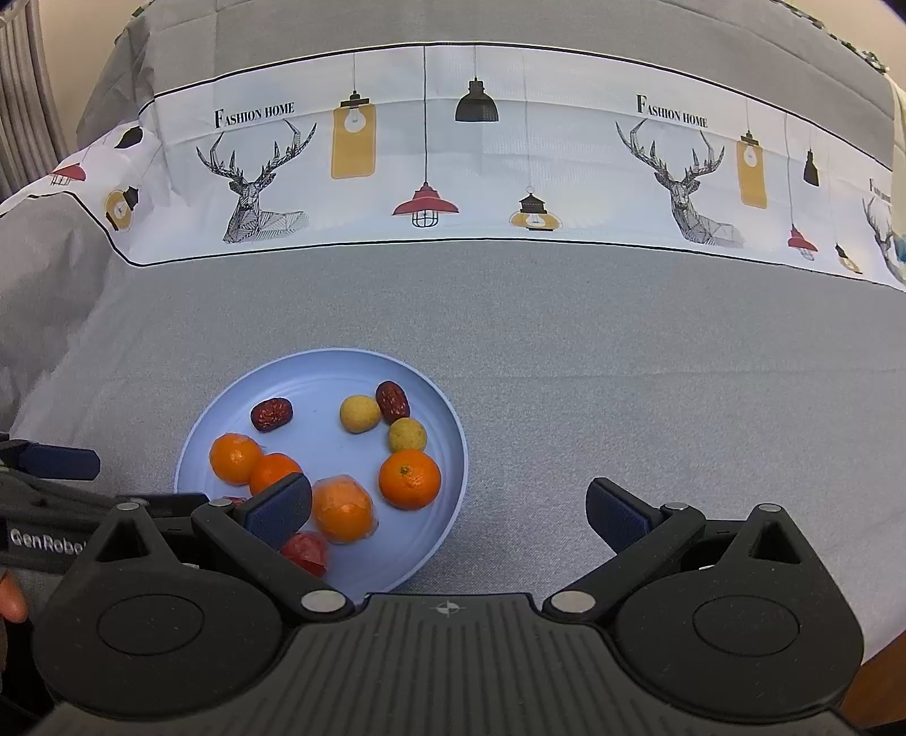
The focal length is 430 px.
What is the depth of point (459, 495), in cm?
23.8
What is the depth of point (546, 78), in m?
0.46
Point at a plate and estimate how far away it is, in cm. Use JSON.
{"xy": [316, 379], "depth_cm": 32.2}
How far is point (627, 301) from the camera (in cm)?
40.1
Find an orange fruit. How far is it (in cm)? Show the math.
Position in the image: (410, 476)
Endpoints: (388, 458), (431, 501)
Apparent size = sqrt((431 - 388)^2 + (501 - 458)^2) = 61 px
Physical size ≈ 3.6 cm
Distance = focal length * physical size / apparent size = 430 * 3.6 / 61 = 25.4 cm
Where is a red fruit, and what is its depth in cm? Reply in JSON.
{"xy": [306, 548], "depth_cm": 22.4}
